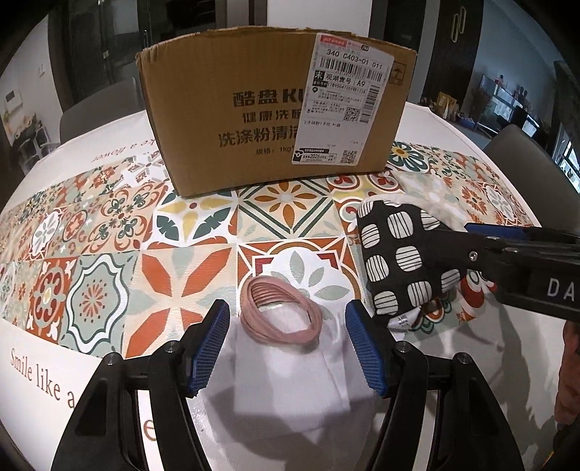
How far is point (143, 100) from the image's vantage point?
1.422ft

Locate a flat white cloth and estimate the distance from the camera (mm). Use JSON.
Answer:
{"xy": [290, 384], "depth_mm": 113}

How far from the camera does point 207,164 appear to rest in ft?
0.578

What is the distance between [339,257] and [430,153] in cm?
28.4

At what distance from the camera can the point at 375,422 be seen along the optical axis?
96 mm

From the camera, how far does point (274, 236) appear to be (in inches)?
6.99

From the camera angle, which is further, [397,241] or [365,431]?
[397,241]

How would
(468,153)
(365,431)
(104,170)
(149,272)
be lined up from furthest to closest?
(468,153), (104,170), (149,272), (365,431)

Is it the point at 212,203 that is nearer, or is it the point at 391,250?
the point at 391,250

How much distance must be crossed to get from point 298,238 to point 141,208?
0.165 metres

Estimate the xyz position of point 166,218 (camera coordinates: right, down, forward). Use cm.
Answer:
(-11.4, -2.6, 18.7)

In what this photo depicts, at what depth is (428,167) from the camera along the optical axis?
261mm

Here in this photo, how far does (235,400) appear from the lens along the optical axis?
0.105 metres

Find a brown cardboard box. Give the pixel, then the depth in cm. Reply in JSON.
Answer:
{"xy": [272, 109], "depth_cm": 14.9}

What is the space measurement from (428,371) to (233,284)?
0.129m

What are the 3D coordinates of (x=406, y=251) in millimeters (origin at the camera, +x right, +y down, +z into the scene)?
(77, 3, 131)

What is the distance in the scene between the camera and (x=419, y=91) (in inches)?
65.62

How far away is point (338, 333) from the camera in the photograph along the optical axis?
0.435ft

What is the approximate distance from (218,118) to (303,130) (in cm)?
7.2
